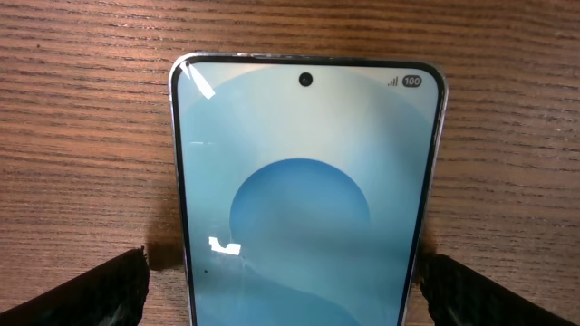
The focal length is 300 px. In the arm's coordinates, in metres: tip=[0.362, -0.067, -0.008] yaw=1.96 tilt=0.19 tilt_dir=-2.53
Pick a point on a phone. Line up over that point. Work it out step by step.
Phone: at (306, 131)
Spot straight below the gripper: (287, 267)
Error right in the image ≈ 0.005 m
Error up in the image ≈ 0.046 m
Image right, in the arm's axes = (cos(yaw), sin(yaw)) = (cos(1.96), sin(1.96)) = (-0.379, 0.925)
Image up, in the arm's axes = (-sin(yaw), cos(yaw)) = (-0.925, -0.379)
Move = error right * image right + error up * image up = 0.005 * (-0.379, 0.925) + 0.046 * (-0.925, -0.379) = (-0.044, -0.013) m
New position = tip + move = (0.362, -0.067) + (-0.044, -0.013) = (0.318, -0.080) m
Length of the move = sqrt((-0.044)^2 + (-0.013)^2) = 0.046 m
Lined up before the move (within 0.02 m)? 0.046 >= 0.02, so no
